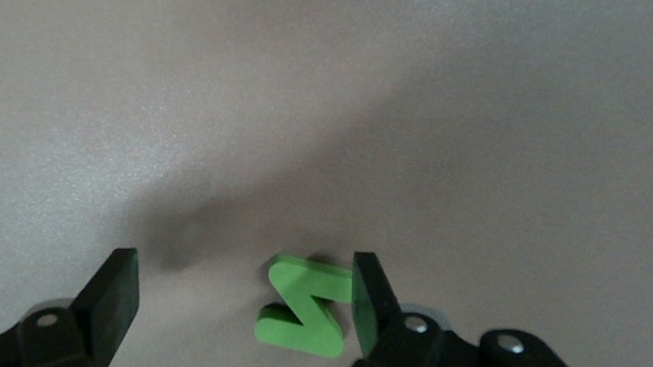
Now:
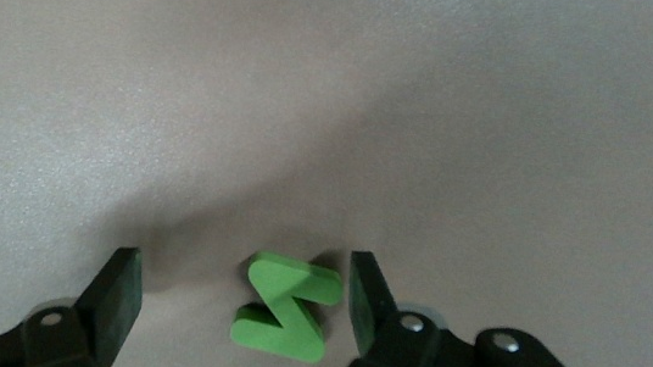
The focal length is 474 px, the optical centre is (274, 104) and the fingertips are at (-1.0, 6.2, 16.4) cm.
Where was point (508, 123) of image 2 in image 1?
[511, 124]
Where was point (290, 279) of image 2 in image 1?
[307, 279]
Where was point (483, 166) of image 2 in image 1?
[488, 166]
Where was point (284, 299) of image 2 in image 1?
[303, 298]
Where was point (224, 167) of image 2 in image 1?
[242, 176]
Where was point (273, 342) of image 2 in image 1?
[295, 339]
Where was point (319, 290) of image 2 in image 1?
[336, 289]
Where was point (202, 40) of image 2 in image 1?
[216, 59]
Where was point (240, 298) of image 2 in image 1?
[263, 298]
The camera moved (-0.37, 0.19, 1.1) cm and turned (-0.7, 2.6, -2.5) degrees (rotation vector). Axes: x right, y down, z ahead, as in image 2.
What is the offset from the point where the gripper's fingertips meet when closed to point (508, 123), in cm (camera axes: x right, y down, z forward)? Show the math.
Same point in image 1: (511, 124)
Lens distortion: small
With the camera's turn undone = (511, 124) rotated by (0.7, -2.6, 2.5) degrees = (484, 127)
Shift in x = 484 − 508 = -24 px
Pixels from centre = 484 − 274 = 210 px
Depth = (focal length × move right − pixels from centre × move ahead) ÷ shift = (474 × (-0.37) − 210 × 1.1) ÷ (-24) = (-175.38 − 231) ÷ (-24) = -406.38 ÷ (-24) = 16.9 cm
Right of the camera = (x − centre x) × depth ÷ focal length = (508 − 274) × 16.9 ÷ 474 = 8.3 cm
Down from the camera = (y − centre y) × depth ÷ focal length = (123 − 104) × 16.9 ÷ 474 = 0.7 cm
Offset = (right, down, depth) − fingertips = (8.3, 0.7, 16.9) − (-1.0, 6.2, 16.4) = (9.3, -5.5, 0.5) cm
Is that point where the fingertips would close? no
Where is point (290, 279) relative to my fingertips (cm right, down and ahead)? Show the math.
Same point in image 1: (307, 279)
Lens distortion: small
With the camera's turn undone = (307, 279) rotated by (0.7, -2.6, 2.5) degrees = (278, 273)
Shift in x = 278 − 290 = -12 px
Pixels from centre = 278 − 274 = 4 px
Depth = (focal length × move right − pixels from centre × move ahead) ÷ shift = (474 × (-0.37) − 4 × 1.1) ÷ (-12) = (-175.38 − 4.4) ÷ (-12) = -179.78 ÷ (-12) = 15.0 cm
Right of the camera = (x − centre x) × depth ÷ focal length = (290 − 274) × 15.0 ÷ 474 = 0.5 cm
Down from the camera = (y − centre y) × depth ÷ focal length = (279 − 104) × 15.0 ÷ 474 = 5.5 cm
Offset = (right, down, depth) − fingertips = (0.5, 5.5, 15.0) − (-1.0, 6.2, 16.4) = (1.5, -0.7, -1.4) cm
Is that point where the fingertips would close? yes
